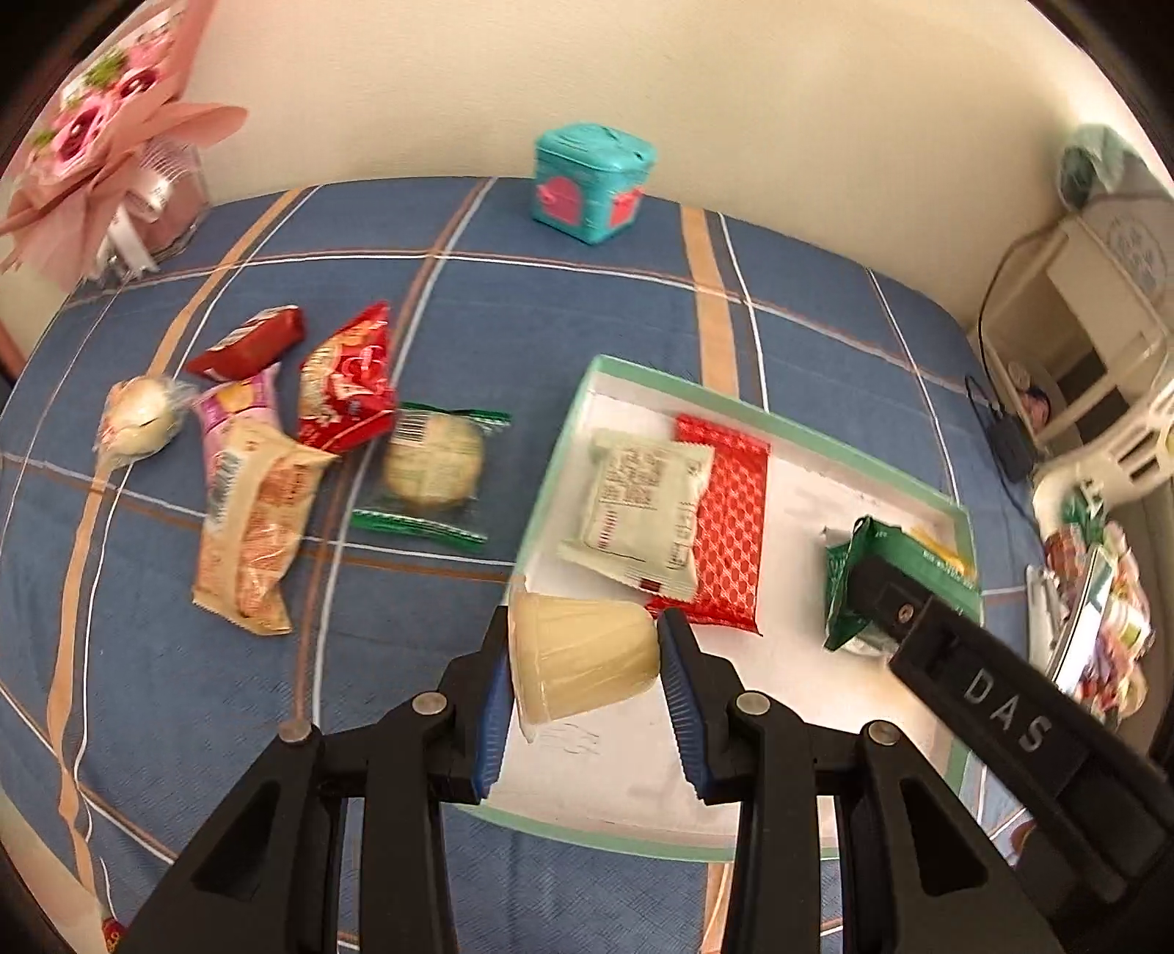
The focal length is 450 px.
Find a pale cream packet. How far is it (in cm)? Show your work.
Pixel: (637, 506)
Edges: (582, 503), (697, 523)
Apparent size = √((697 − 582)² + (523 − 503)²) = 117 px
Physical size ≈ 5.4 cm
Distance from the camera = focal length × physical size ÷ apparent size = 450 × 5.4 ÷ 117 = 20.8 cm
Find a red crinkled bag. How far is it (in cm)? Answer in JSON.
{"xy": [345, 386], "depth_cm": 19.3}
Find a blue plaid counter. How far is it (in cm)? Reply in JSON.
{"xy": [513, 293], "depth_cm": 28.3}
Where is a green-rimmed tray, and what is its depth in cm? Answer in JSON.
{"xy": [777, 422], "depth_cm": 24.3}
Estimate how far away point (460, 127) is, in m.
0.33
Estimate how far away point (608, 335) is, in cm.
27.9
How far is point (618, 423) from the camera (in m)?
0.25
